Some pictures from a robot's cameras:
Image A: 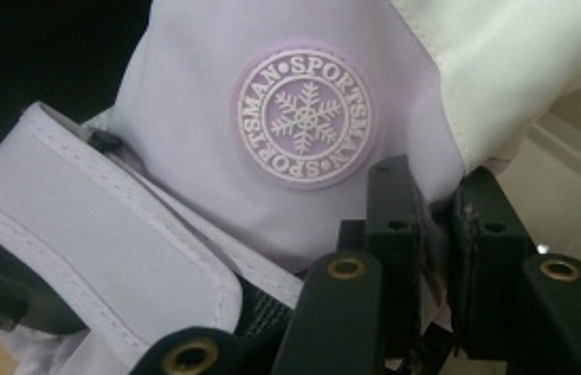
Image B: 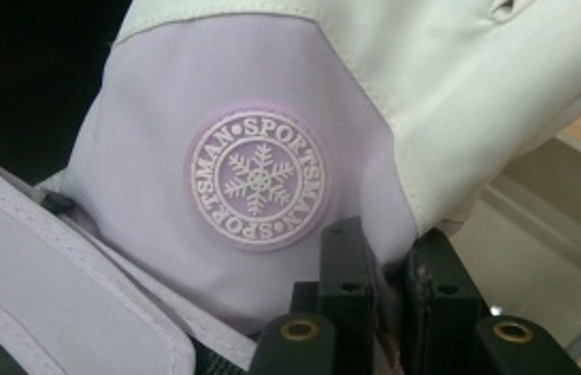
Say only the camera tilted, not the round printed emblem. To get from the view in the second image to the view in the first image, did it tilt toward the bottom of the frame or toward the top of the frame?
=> toward the bottom of the frame
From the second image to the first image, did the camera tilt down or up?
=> down
